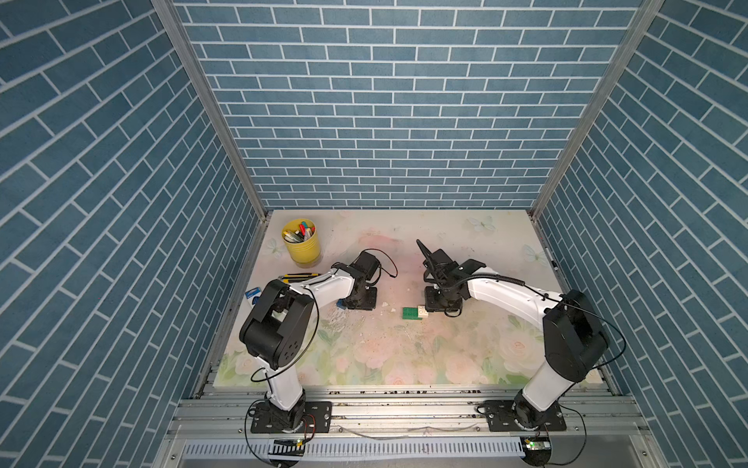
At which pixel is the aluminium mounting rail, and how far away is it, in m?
(371, 426), 0.745 m
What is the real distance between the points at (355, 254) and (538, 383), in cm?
70.6
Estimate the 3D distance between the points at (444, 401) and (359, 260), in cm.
45.3
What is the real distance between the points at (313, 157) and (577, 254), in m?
1.009
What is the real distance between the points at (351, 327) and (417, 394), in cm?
27.7
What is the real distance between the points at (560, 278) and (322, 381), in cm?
92.6
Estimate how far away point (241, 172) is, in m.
1.075
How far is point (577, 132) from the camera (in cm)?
96.5
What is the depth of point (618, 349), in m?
0.836
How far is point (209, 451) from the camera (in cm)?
70.9
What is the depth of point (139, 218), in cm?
64.5
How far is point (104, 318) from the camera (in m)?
0.569
